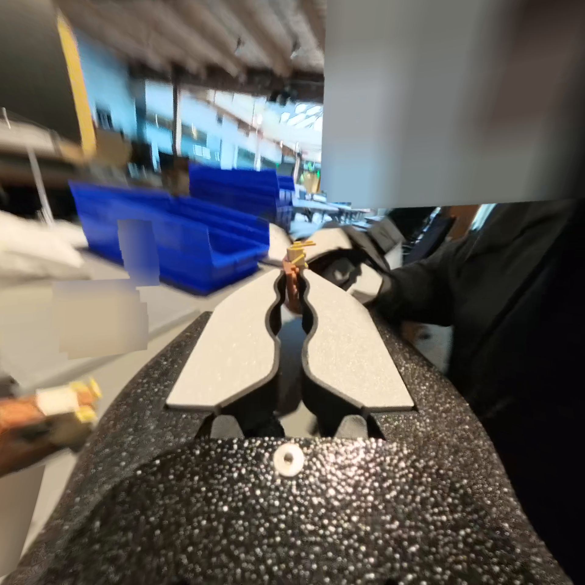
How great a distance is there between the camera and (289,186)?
2.814 ft

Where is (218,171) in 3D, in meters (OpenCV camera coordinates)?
(-0.215, -0.353, 0.714)

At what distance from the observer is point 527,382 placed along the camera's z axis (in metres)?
0.191

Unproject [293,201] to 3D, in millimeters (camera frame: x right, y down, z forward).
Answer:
(5, -321, 866)

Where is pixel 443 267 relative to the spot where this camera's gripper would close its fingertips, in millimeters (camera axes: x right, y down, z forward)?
(257, -32, 272)

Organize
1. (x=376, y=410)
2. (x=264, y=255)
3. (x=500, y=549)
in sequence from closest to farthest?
(x=500, y=549)
(x=376, y=410)
(x=264, y=255)

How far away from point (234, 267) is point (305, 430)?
0.962 ft

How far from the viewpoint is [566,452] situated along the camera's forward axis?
0.156 m

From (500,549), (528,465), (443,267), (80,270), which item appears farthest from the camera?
(443,267)

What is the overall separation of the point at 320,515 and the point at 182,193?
2.645 m

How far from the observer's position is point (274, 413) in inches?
8.33

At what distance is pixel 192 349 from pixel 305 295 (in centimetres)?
4.8

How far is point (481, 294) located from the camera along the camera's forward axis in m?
0.289

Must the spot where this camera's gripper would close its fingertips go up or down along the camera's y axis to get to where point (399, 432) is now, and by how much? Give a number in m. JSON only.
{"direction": "down", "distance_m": 0.043}

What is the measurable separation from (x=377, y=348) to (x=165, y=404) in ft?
0.208

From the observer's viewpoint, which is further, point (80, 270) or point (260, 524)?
point (80, 270)

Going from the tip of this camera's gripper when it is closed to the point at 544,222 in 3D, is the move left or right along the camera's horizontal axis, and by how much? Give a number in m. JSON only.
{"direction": "right", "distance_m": 0.262}

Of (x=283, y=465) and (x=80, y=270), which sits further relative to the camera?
(x=80, y=270)

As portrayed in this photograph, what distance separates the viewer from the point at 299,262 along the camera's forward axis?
0.482ft

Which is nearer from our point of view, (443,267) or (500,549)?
(500,549)

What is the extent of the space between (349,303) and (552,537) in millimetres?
196

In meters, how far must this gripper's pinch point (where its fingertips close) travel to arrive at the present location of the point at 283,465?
0.103

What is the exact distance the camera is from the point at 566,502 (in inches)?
5.76

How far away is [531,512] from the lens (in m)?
0.161

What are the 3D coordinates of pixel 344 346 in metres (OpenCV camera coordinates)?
(0.017, 0.018, 0.080)

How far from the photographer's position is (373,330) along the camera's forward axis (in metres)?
0.086

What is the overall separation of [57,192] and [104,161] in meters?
0.525
